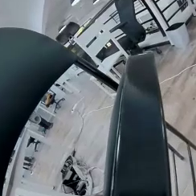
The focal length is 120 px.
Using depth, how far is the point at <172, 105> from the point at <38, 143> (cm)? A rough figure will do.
~491 centimetres.

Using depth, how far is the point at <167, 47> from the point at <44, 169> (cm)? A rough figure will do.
~347 centimetres.

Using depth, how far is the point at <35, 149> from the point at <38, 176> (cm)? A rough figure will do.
~200 centimetres.

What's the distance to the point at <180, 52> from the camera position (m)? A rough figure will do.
~1.32 metres.

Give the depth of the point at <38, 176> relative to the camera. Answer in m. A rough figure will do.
~2.69 metres.

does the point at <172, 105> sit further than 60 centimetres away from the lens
Yes.

